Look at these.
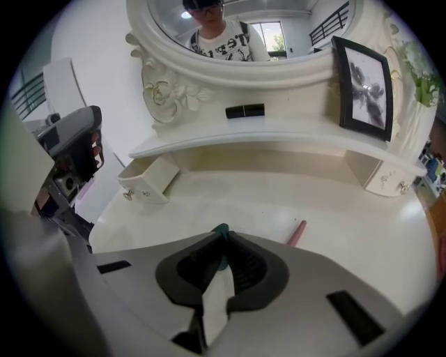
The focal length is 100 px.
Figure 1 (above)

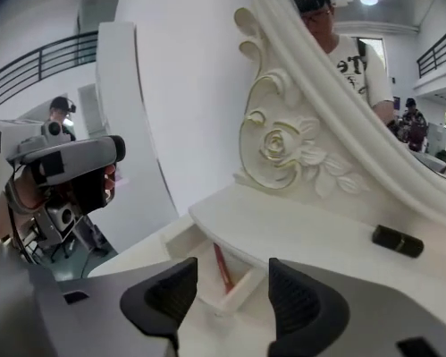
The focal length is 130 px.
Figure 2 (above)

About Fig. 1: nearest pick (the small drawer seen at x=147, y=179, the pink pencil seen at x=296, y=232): pink pencil
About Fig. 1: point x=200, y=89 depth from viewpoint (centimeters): 19.5
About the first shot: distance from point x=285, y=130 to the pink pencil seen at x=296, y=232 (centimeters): 12.9
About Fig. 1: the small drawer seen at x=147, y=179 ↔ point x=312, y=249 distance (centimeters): 26.8
